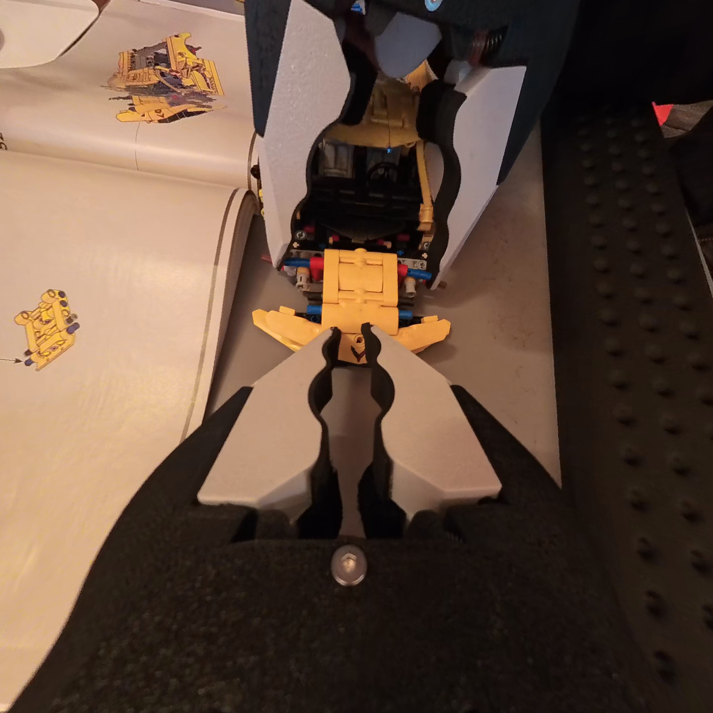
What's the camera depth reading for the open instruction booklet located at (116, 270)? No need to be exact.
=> 17 centimeters
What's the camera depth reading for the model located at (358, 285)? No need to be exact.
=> 16 centimeters
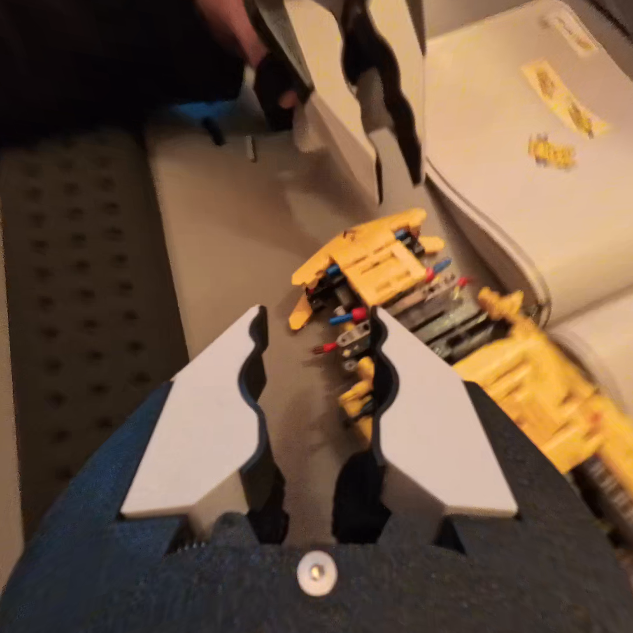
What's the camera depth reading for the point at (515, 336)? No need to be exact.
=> 16 centimeters
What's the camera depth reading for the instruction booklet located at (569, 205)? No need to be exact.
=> 23 centimeters
